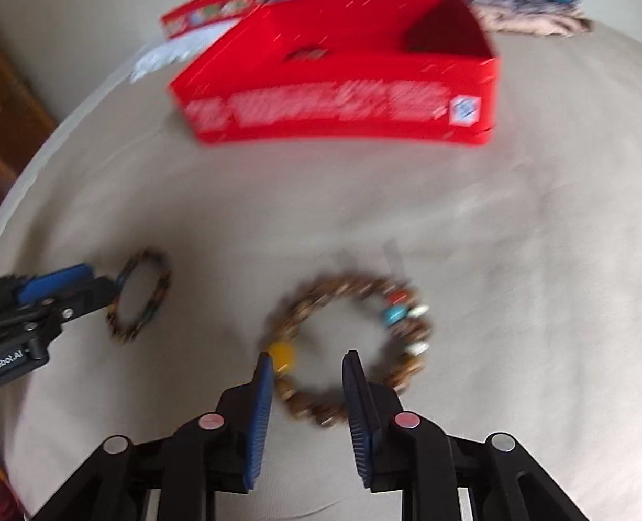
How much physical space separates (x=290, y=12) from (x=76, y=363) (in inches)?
17.32

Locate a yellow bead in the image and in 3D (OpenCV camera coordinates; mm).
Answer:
(281,356), at (-18, 44, 143)

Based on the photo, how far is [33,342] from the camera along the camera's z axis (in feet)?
0.306

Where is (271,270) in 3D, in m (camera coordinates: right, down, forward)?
(-0.028, 0.005, 0.181)

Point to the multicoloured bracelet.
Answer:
(164,278)

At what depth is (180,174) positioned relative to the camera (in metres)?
0.253

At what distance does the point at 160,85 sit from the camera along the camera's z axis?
1.342 feet

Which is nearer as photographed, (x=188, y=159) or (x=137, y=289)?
(x=137, y=289)

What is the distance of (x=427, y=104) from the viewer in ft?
0.594

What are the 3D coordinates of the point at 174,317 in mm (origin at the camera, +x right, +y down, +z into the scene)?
(-89, 34, 180)

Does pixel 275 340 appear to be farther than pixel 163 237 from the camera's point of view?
No

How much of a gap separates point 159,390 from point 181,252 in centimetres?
9.3

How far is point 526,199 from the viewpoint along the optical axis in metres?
0.168

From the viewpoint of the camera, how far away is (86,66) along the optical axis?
31.85 inches

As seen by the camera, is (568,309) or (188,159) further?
(188,159)

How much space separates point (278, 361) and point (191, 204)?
14.7cm

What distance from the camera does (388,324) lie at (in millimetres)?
150

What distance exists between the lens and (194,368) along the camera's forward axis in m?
0.160

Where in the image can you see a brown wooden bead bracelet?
[344,283]

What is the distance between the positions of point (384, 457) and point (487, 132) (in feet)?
0.681
